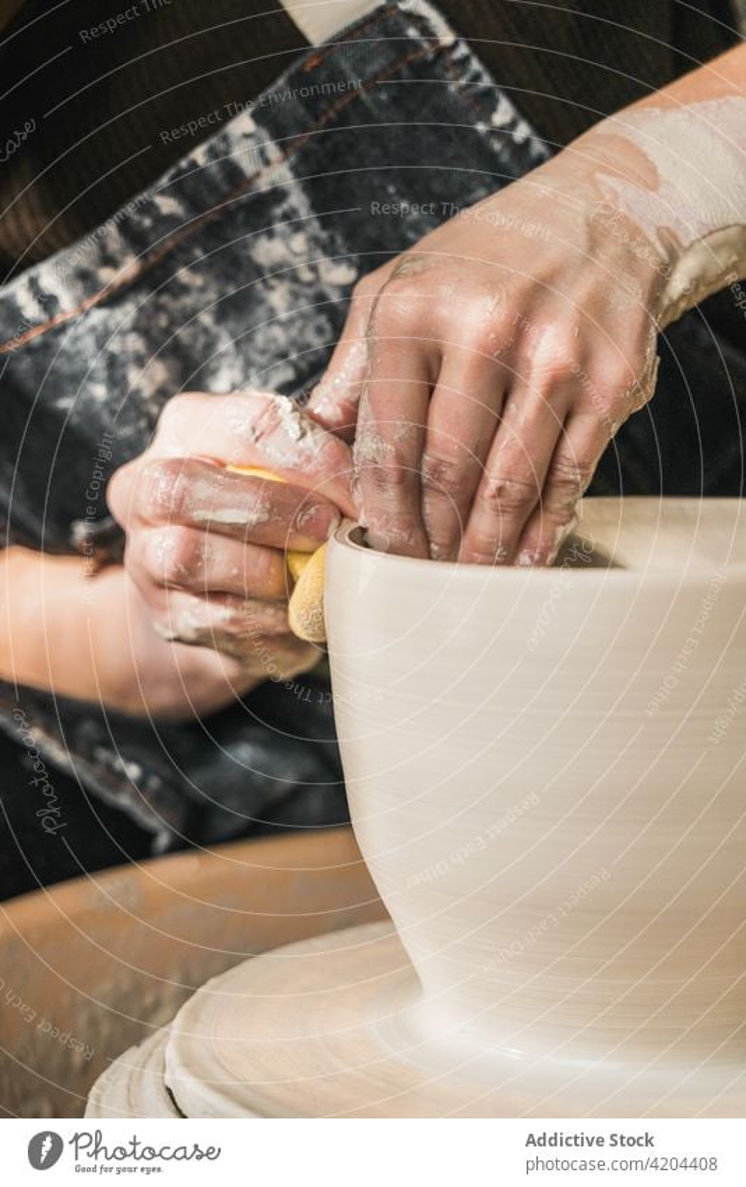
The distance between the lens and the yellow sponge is 63 cm.
